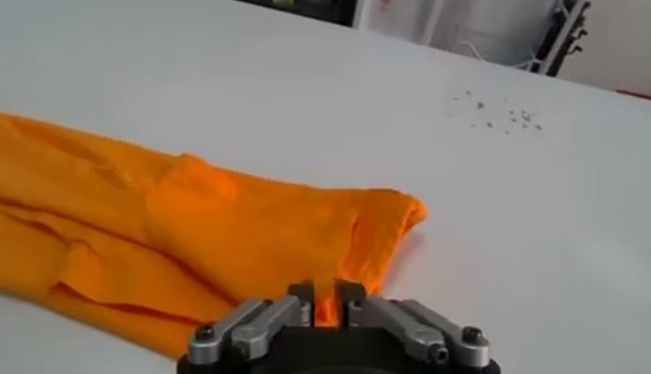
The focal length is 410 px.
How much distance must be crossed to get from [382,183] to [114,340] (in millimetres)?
249

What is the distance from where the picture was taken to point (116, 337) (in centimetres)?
23.4

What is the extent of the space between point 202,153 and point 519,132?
0.361 meters

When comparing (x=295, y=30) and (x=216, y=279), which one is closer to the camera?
(x=216, y=279)

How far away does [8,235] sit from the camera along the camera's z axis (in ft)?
0.877

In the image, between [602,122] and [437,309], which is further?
[602,122]

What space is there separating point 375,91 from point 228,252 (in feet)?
1.020

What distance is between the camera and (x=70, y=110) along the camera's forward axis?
38.9 centimetres

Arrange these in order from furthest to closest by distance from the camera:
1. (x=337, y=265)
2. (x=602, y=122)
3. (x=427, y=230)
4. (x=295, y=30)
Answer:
(x=295, y=30), (x=602, y=122), (x=427, y=230), (x=337, y=265)

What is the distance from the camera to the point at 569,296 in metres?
0.313

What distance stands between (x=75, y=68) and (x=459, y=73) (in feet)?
1.609

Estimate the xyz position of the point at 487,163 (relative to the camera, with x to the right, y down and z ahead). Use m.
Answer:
(0.167, -0.024, 0.431)

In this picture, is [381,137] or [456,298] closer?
[456,298]

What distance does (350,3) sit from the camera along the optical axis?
1640mm

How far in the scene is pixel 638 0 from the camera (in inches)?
63.34

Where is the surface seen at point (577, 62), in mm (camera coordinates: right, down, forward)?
(1071, -529, 1791)

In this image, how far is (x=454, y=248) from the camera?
13.06 inches

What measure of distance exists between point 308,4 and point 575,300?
165.5 cm

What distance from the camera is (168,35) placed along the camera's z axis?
1.782ft

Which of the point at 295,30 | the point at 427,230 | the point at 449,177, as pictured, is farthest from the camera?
the point at 295,30

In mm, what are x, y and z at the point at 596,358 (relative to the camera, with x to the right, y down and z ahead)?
(180, 114, 277)

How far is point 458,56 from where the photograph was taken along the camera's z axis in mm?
632

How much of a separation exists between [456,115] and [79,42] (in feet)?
1.548
